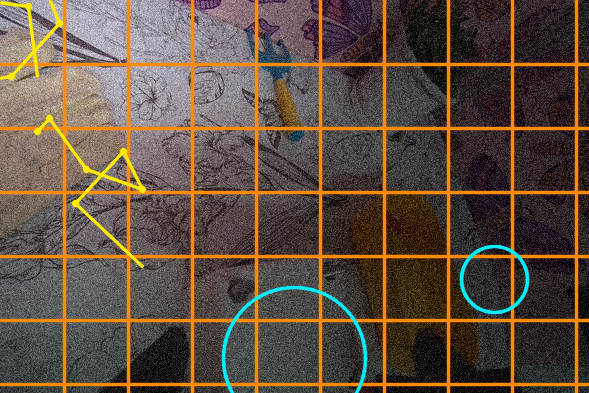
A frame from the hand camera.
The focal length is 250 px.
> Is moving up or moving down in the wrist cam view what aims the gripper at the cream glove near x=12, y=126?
up
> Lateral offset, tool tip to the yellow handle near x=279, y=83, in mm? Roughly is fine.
36 to the left
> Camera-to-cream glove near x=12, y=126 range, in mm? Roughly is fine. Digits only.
208
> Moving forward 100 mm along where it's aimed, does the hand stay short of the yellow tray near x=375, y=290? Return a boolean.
True
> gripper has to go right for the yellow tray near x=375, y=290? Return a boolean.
True
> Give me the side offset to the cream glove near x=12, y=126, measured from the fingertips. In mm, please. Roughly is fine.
239 to the left
